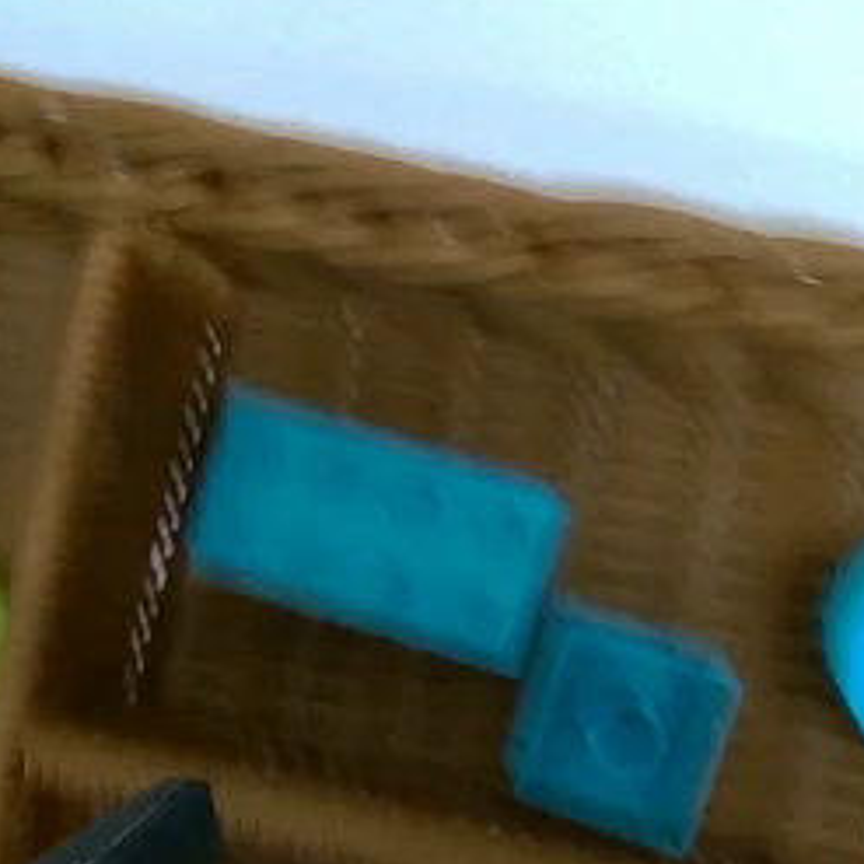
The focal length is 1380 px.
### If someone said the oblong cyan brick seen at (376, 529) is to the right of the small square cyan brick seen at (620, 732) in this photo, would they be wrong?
yes

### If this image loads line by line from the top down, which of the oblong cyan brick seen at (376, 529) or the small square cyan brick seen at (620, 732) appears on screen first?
the oblong cyan brick

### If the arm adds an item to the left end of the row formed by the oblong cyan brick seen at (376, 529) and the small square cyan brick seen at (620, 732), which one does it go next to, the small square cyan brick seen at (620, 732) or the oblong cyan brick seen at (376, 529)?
the oblong cyan brick

